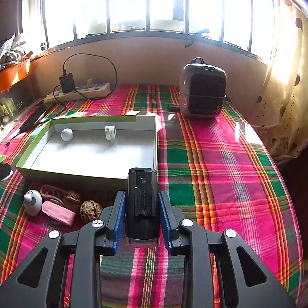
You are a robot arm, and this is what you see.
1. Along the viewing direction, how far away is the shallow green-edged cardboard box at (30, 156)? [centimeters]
It's roughly 20.4 centimeters from the lens.
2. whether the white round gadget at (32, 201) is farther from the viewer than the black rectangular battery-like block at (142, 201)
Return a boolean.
true
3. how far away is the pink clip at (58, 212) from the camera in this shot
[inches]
It's roughly 5.6 inches from the lens.
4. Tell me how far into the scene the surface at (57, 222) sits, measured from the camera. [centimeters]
I'd say 15.0 centimeters.
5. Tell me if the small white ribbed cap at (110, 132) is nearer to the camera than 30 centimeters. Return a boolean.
true
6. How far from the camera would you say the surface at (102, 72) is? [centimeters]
The surface at (102, 72) sits about 47.8 centimeters away.
